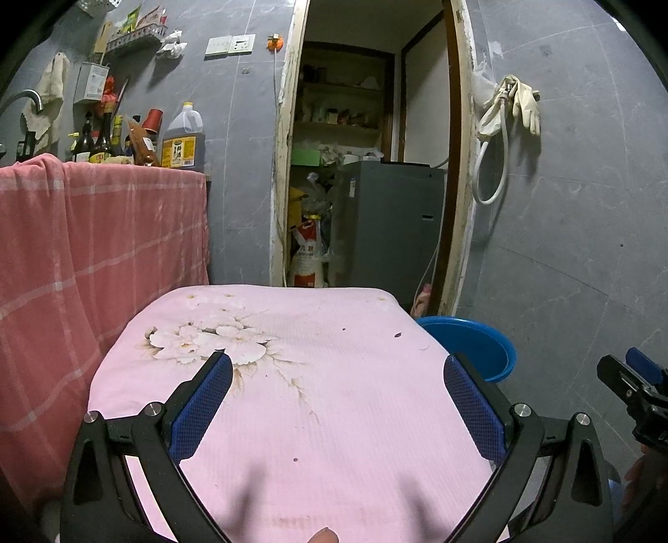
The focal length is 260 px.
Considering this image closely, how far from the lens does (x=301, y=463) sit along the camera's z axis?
0.156 meters

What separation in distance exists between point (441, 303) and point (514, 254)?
40.0 cm

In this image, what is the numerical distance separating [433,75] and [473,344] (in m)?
1.661

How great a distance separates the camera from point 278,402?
21.1 cm

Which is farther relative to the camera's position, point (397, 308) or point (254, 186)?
point (254, 186)

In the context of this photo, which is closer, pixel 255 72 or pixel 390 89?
pixel 255 72

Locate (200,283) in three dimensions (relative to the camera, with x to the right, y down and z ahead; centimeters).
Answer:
(-38.5, 0.6, 66.1)

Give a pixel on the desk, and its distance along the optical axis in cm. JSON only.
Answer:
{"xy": [317, 401], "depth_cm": 22.0}

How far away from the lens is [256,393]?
0.719 ft

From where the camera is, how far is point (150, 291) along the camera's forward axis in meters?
0.397

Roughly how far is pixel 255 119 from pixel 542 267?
1058mm

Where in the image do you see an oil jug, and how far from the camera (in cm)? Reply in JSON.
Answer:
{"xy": [182, 139], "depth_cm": 57.5}

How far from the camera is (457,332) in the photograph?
58.3cm

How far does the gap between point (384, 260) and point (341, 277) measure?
0.306 meters

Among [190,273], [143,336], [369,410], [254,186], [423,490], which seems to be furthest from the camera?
[254,186]

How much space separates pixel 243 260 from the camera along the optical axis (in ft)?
2.713

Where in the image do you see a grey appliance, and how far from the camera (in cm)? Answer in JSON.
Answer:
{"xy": [388, 225], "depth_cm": 124.9}

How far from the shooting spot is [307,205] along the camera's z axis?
1.793m

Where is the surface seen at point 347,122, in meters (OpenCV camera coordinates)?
(0.104, -1.325, 1.847)

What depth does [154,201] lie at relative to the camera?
0.373 metres
